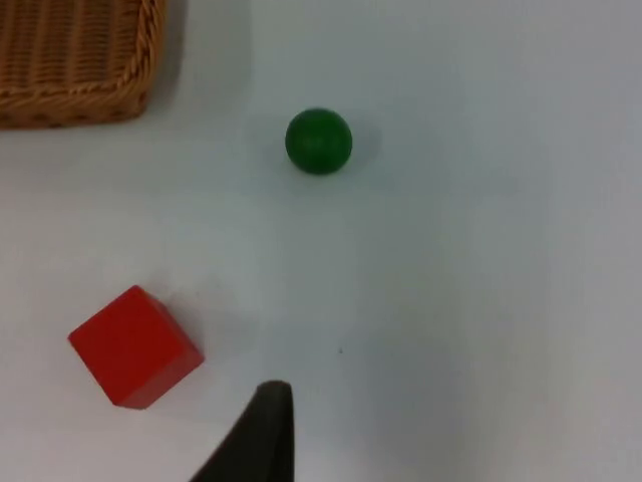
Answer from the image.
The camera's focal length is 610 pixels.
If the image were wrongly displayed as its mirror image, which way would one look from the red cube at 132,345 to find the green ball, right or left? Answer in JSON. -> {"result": "left"}
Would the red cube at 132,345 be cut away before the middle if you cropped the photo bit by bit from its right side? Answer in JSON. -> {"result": "no"}
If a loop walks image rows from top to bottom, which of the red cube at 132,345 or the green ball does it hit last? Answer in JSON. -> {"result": "the red cube"}
